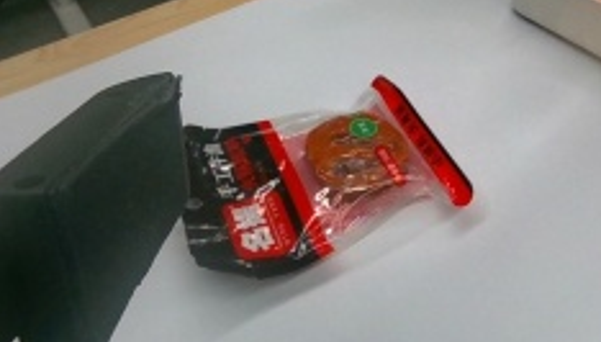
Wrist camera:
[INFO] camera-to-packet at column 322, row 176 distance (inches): 12.4
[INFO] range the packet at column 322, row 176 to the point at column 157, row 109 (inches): 9.1
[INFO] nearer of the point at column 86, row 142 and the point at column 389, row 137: point at column 86, row 142
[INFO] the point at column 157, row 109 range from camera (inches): 3.4
